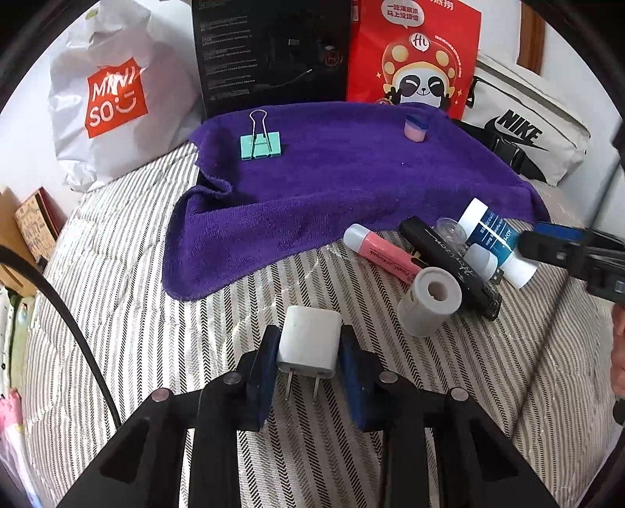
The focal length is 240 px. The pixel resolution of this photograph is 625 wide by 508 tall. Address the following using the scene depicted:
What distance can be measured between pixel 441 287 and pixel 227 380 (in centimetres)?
10.9

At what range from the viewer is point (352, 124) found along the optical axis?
0.271 meters

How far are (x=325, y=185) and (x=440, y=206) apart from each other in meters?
0.096

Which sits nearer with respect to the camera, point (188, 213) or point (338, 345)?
point (338, 345)

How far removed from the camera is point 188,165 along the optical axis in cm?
23.7

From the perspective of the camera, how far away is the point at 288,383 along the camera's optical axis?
4.17 inches

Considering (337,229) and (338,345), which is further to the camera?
(337,229)

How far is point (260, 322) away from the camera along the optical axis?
0.131 metres

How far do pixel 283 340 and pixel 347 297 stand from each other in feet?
0.180

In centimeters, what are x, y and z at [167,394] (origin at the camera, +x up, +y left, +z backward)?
(-4.2, 4.7, -6.3)

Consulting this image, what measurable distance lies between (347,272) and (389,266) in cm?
2.7

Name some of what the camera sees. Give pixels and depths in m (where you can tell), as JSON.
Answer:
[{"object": "purple towel", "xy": [352, 183]}, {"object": "white charger", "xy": [310, 340], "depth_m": 0.100}, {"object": "roll", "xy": [429, 300], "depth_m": 0.106}, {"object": "bed", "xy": [129, 324], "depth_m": 0.126}, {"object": "white Miniso bag", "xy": [113, 98]}]

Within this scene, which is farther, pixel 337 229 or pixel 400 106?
pixel 400 106

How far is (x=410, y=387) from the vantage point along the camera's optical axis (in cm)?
6.8

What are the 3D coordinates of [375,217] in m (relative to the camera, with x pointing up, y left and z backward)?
(0.035, -0.044, -0.152)

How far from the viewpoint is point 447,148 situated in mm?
263

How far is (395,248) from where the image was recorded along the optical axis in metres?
0.143

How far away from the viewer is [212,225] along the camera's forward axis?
127 millimetres
